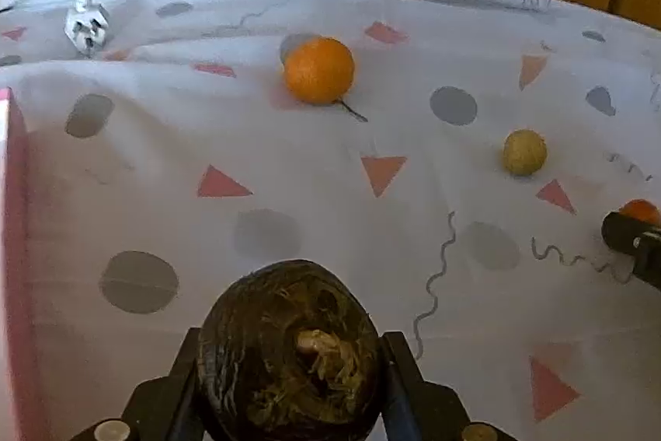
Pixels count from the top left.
> Moving the dark oval fruit at (290, 377) toward the orange at (321, 64): up or down, as seen in the picture?
[A] down [B] up
B
> From where the camera sits, is the dark oval fruit at (290, 377) closer or farther than the orange at (321, 64)?
[A] closer [B] farther
A
> From what you can see, is the orange at (321, 64) too wide to fit between fingers opened to 2in?
[A] Yes [B] No
B
